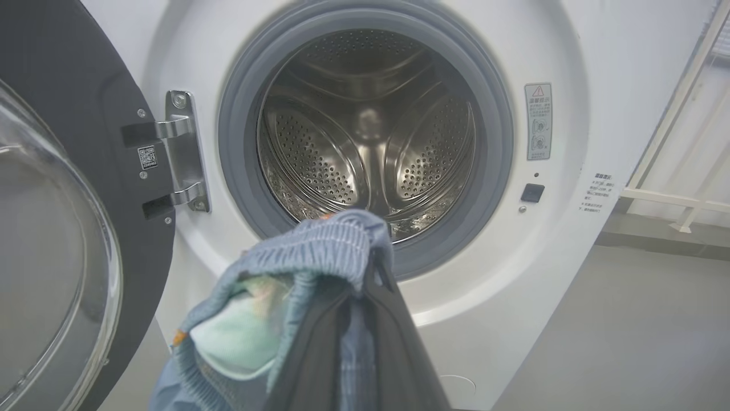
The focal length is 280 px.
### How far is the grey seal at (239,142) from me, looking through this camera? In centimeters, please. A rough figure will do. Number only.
29

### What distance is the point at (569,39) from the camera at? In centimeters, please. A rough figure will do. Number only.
24

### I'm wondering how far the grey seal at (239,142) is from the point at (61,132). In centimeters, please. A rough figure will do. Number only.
14

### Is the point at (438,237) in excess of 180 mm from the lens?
Yes.

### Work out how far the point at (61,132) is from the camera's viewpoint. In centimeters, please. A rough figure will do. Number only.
17

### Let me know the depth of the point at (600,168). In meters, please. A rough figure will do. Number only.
0.28

